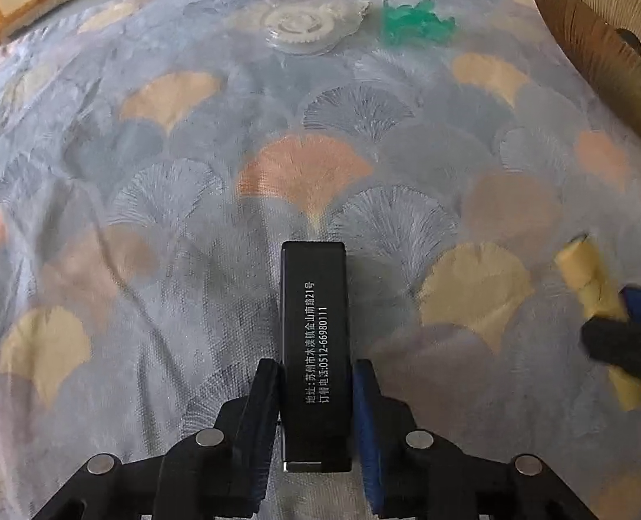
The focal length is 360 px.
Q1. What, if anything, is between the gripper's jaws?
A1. A slim black rectangular object with white printed writing is between the jaws.

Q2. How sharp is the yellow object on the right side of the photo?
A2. It's somewhat blurry.

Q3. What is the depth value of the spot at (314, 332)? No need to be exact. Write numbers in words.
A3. Twelve centimetres

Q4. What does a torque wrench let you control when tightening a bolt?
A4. How much turning force is applied.

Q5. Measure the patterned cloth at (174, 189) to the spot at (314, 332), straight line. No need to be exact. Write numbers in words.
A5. Nine centimetres

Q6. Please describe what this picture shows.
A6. A black two-jawed gripper is at a small black box-like object with white lettering on a grey cloth with a fan-shaped pattern, with a yellow and black object to the right and a few other items near the top edge.

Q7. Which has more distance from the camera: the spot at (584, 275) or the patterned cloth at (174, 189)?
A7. The patterned cloth

